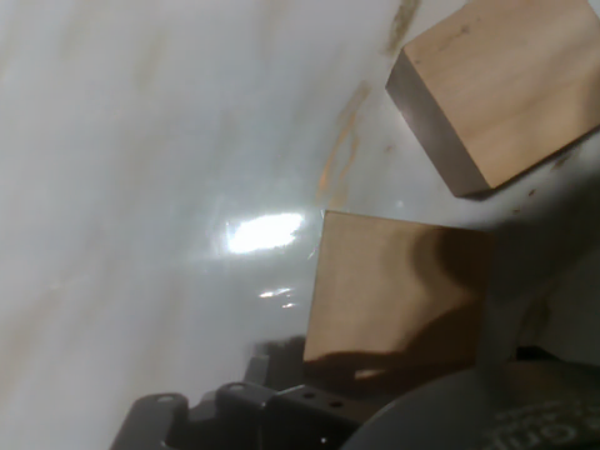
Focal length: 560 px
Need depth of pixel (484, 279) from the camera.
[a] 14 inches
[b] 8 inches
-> [b] 8 inches
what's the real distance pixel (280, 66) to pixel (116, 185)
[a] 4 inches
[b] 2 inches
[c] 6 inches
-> [a] 4 inches
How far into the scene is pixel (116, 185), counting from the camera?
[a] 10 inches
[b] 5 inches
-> [a] 10 inches
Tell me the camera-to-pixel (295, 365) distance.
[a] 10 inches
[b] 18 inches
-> [a] 10 inches
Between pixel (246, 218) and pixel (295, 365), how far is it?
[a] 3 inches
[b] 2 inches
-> [a] 3 inches
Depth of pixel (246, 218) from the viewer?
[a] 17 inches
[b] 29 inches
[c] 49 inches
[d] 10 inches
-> [d] 10 inches
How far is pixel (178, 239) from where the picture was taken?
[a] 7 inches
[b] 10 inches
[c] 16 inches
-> [b] 10 inches
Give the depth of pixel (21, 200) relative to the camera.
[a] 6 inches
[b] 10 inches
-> [b] 10 inches
